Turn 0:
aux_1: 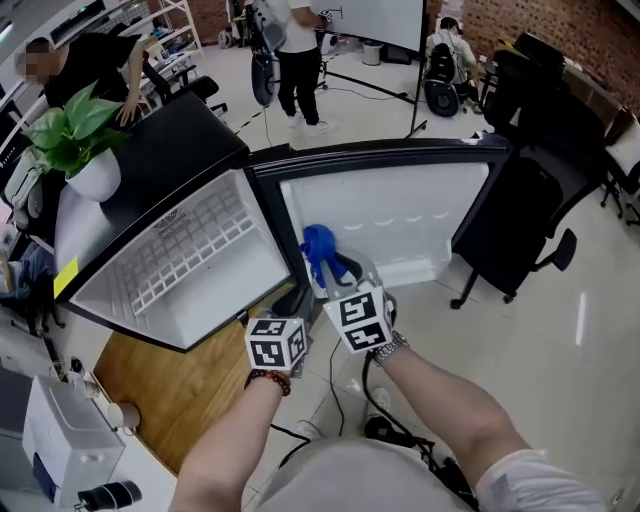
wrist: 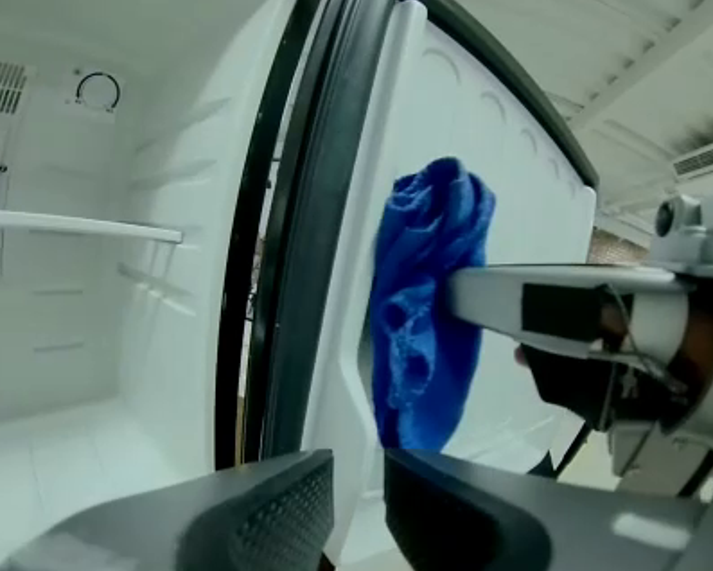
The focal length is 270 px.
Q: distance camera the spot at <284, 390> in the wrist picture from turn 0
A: 13.9 cm
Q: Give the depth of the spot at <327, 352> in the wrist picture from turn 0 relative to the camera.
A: 14.7 cm
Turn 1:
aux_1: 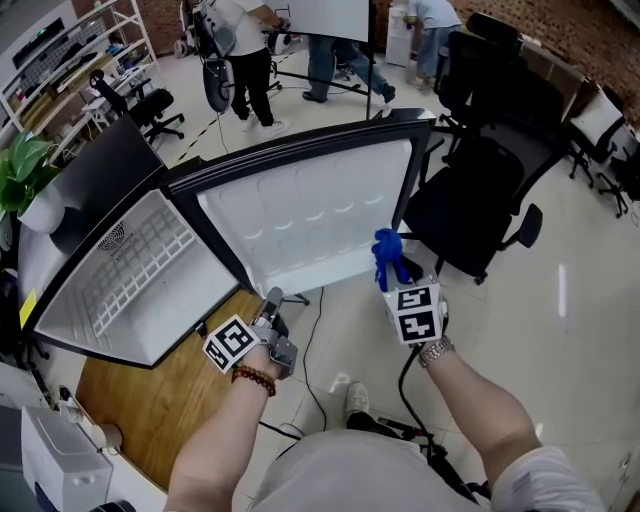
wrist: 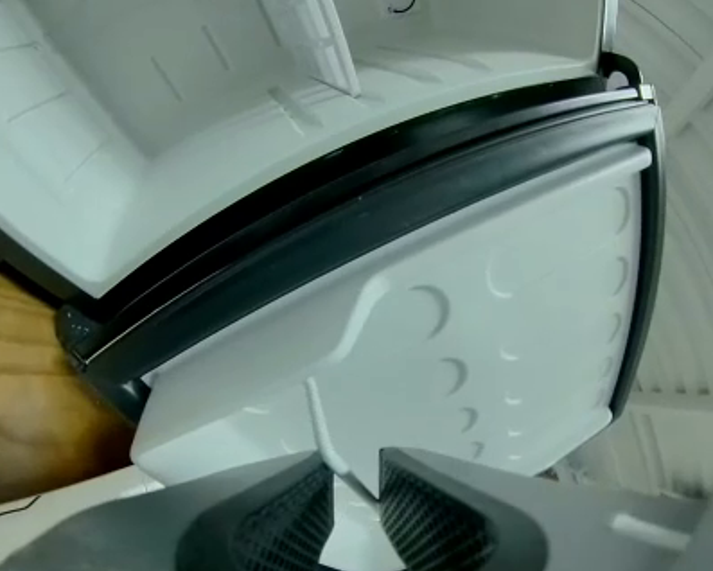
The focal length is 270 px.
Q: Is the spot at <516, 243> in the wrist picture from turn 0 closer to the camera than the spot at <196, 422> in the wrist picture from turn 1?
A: no
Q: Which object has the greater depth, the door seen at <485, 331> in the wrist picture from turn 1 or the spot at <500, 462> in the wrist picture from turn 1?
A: the spot at <500, 462> in the wrist picture from turn 1
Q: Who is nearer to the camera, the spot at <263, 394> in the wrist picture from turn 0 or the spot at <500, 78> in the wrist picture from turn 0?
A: the spot at <263, 394> in the wrist picture from turn 0
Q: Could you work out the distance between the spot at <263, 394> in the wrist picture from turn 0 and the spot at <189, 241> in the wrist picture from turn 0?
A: 10.4 cm
